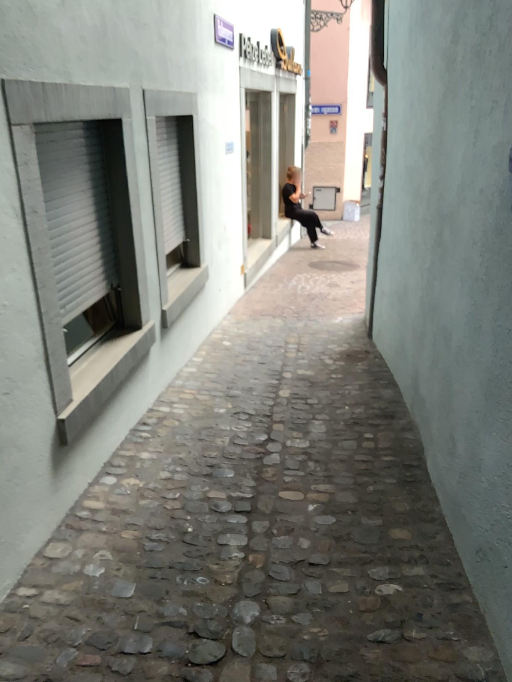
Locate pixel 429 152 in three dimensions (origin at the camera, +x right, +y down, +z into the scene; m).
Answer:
(0.91, -0.95, 2.98)

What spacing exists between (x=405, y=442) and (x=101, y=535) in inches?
66.4

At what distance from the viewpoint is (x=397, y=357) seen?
13.0 feet

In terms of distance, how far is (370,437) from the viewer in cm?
324

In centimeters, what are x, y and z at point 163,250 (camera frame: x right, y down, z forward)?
(-60, -55, 375)

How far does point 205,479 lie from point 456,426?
1.23 meters

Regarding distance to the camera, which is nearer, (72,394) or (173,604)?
(173,604)

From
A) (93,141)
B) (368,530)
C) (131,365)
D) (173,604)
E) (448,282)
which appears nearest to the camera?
(173,604)

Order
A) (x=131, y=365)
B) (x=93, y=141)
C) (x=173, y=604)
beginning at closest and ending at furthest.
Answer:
(x=173, y=604)
(x=93, y=141)
(x=131, y=365)

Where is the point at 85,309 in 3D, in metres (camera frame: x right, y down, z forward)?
(-0.96, -0.14, 3.26)

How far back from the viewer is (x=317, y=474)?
2885 millimetres

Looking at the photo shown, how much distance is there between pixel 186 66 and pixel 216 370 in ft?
7.23

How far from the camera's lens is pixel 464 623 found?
195 centimetres

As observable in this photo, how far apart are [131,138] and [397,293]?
2.03 meters

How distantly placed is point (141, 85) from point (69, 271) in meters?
1.23

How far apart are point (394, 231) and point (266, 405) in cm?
153

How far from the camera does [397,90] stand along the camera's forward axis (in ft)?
12.3

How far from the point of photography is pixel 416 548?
91.5 inches

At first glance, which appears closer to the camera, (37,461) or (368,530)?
(37,461)

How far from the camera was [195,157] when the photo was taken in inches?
175

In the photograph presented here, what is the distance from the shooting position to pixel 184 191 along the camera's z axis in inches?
174

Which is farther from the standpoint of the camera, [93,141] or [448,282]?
[93,141]

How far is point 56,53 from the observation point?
228 cm
